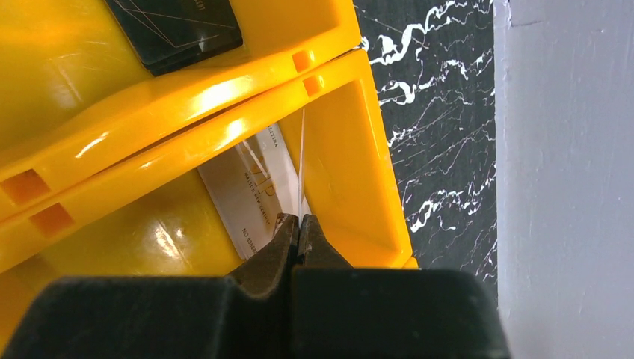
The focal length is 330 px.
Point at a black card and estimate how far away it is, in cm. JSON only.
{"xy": [181, 31], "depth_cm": 15.6}
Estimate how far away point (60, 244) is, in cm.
14.2
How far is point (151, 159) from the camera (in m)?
0.090
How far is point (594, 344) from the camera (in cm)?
47.4
